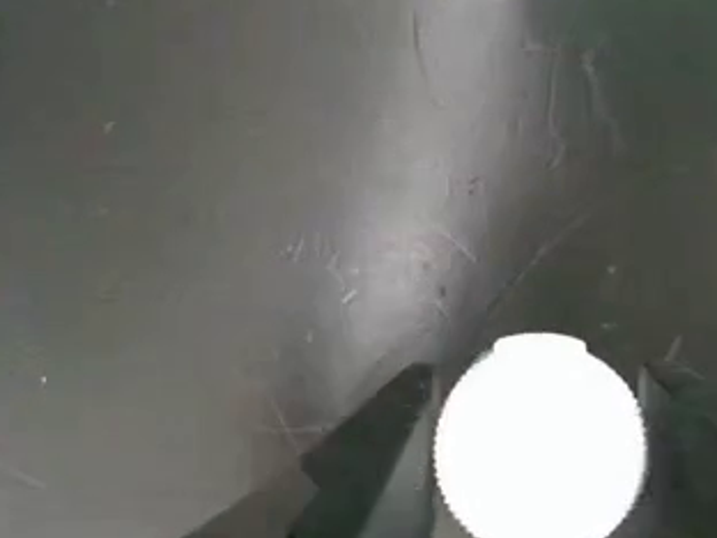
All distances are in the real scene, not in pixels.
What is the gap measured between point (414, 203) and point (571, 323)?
3.8 centimetres

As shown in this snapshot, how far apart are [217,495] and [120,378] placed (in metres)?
0.030

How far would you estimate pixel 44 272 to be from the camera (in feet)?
0.524

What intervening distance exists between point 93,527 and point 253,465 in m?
0.033

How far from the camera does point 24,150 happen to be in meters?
0.162

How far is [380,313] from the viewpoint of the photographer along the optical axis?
0.485 feet

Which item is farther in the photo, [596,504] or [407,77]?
[407,77]

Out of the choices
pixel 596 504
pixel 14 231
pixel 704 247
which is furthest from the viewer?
pixel 14 231

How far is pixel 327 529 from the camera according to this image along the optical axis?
0.063 m

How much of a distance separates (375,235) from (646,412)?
0.067m

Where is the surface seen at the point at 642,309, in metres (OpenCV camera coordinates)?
(0.055, 0.008, 0.139)

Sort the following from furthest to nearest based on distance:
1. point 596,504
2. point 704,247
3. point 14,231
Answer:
1. point 14,231
2. point 704,247
3. point 596,504

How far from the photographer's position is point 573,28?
5.71 inches

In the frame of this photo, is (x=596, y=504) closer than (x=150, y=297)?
Yes

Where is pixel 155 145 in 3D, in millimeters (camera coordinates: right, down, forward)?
(-39, -24, 158)

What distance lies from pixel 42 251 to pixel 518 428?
113mm

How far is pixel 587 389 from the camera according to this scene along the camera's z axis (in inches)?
3.28

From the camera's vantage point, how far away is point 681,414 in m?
0.084

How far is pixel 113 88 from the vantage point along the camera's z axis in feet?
0.525

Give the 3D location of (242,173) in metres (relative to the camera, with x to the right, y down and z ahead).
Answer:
(-0.022, -0.019, 0.154)

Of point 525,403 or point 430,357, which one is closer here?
point 525,403

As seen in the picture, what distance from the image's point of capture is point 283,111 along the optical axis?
15.4cm
